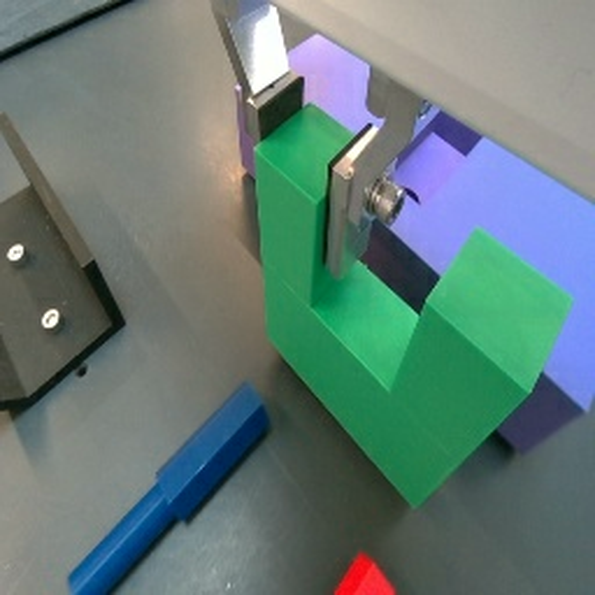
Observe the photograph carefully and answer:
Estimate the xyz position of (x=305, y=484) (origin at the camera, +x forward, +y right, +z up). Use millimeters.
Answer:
(185, 8, -72)

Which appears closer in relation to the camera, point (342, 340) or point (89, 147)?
point (342, 340)

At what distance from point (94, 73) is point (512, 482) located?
39.9 cm

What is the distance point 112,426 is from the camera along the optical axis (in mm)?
195

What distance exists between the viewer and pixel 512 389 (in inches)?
3.67

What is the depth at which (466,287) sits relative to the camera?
10.5cm

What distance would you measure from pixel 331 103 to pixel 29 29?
308mm

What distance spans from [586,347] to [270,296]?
0.479ft

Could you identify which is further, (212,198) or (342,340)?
(212,198)

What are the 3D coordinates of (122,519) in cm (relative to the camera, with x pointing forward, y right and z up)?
(16.3, -7.7, -7.6)

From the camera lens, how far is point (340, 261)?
138 mm

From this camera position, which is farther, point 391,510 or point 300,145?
point 391,510

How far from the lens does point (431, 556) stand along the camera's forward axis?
0.570 feet

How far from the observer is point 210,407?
7.90 inches

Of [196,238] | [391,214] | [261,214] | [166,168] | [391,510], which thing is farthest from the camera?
[166,168]

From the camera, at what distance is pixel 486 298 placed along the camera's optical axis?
103 mm

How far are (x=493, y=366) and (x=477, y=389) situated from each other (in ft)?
0.034

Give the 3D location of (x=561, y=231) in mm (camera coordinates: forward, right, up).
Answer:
(192, 145, 27)

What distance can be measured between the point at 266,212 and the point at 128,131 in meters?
0.208

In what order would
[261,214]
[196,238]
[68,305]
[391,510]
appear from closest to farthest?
[261,214], [391,510], [68,305], [196,238]

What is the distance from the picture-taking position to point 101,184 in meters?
0.270

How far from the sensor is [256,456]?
19.1cm

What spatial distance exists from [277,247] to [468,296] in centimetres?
7.6
